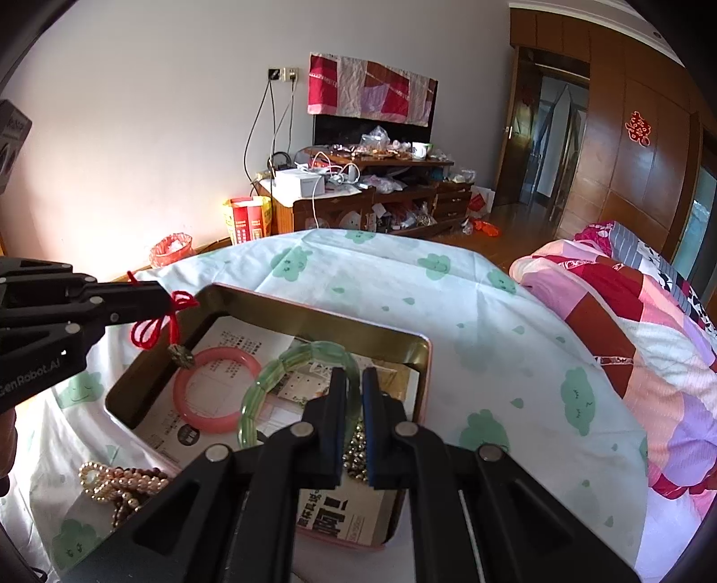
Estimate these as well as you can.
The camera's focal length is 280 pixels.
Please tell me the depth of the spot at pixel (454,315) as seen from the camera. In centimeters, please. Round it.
Its depth is about 28cm.

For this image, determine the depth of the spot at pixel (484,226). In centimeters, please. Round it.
Roughly 204cm.

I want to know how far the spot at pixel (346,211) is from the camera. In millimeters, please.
I'd estimate 1278mm.

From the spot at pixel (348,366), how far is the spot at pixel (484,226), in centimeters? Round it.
Somewhere around 233cm.

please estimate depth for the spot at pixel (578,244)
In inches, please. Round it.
Looks like 28in.

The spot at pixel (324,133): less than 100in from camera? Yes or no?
Yes.

